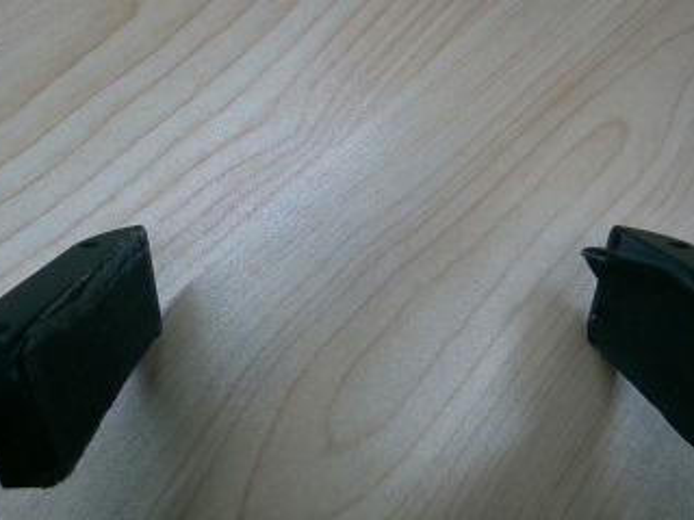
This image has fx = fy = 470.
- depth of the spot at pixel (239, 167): 0.114 m
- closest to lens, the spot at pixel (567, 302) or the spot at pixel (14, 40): the spot at pixel (567, 302)
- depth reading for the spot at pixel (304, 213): 0.109 m
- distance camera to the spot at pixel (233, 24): 0.132 m
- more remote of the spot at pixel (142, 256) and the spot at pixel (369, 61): the spot at pixel (369, 61)
